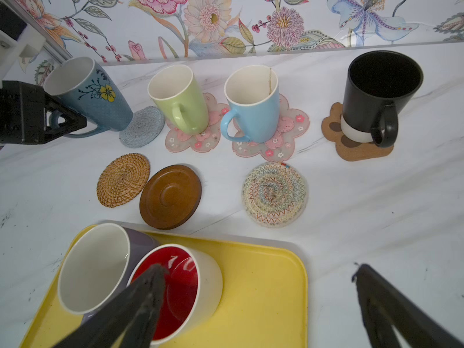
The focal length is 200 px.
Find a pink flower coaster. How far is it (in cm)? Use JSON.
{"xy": [277, 150], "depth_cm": 35.5}
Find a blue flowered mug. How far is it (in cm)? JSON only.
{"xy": [89, 81], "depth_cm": 29.3}
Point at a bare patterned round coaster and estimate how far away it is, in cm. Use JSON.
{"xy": [124, 177], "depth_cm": 38.1}
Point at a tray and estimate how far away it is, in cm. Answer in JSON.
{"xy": [259, 317], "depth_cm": 24.4}
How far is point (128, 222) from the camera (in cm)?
33.8
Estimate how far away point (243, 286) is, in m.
0.26
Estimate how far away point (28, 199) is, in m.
0.40
